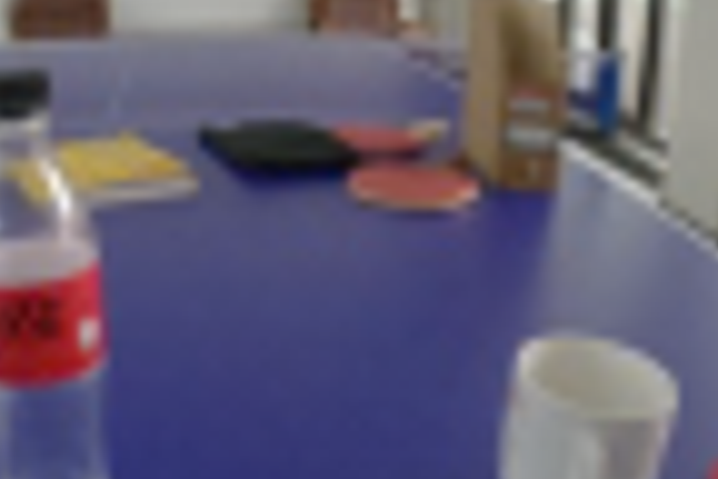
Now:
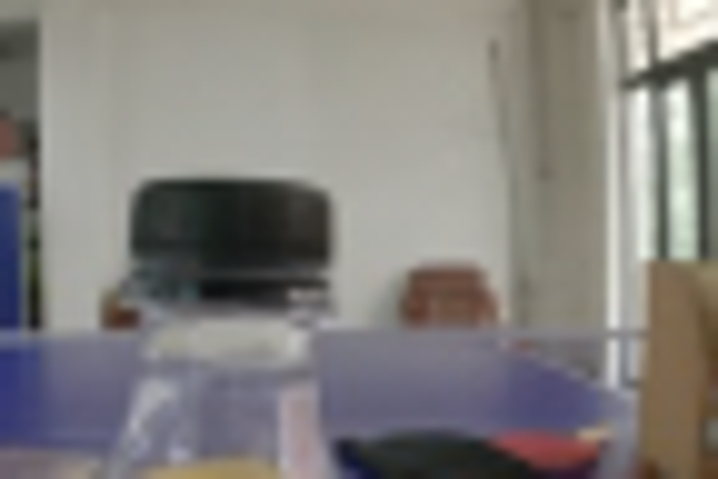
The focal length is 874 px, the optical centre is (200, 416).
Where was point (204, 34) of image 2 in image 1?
out of view
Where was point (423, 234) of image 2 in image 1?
out of view
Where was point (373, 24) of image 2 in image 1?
out of view
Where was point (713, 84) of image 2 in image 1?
out of view
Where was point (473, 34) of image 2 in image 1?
out of view
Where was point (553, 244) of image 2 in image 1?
out of view
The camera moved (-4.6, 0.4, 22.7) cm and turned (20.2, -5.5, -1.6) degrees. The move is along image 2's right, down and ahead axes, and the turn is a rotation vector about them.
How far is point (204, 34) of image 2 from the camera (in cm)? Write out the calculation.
Match in image 1: out of view, so can't triangulate
Depth ≈ 619.3 cm
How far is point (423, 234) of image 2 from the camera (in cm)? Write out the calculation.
Match in image 1: out of view, so can't triangulate
Depth ≈ 640.6 cm
